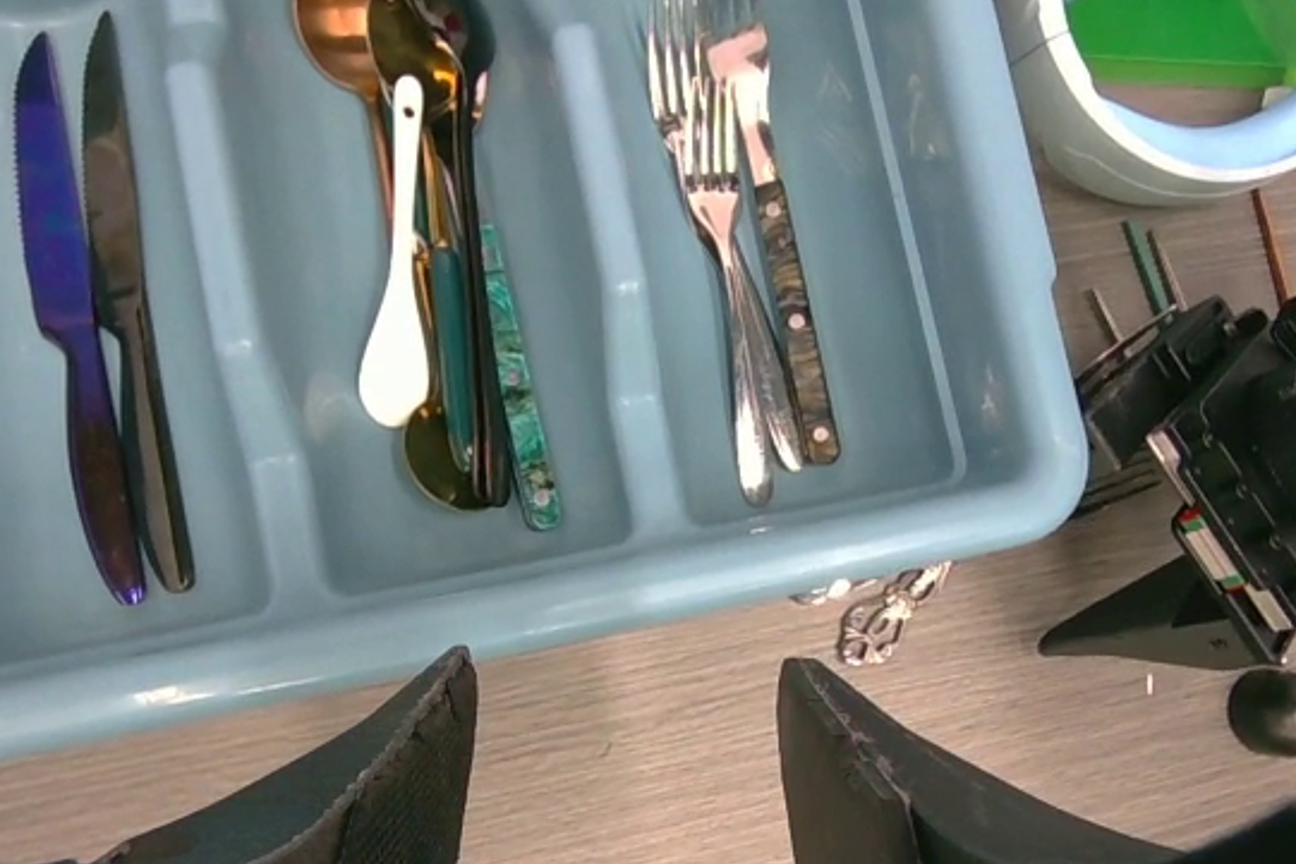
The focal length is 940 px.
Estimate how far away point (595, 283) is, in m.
0.304
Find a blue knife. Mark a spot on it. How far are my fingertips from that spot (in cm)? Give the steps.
Where the fingertips would meet: at (635, 680), depth ≈ 14.9 cm
Blue knife: at (56, 238), depth ≈ 33.9 cm
Forward = object depth - fingertip depth = 33.9 - 14.9 = 19.0 cm
Right of the fingertips ≈ -21.6 cm
Down from the fingertips ≈ -13.8 cm
Distance = √(forward² + right² + down²) = √(19.0² + (-21.6)² + (-13.8)²) = 31.9 cm
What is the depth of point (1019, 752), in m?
0.388
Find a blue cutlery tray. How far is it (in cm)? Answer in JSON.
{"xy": [336, 577], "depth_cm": 30.6}
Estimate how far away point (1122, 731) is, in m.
0.396
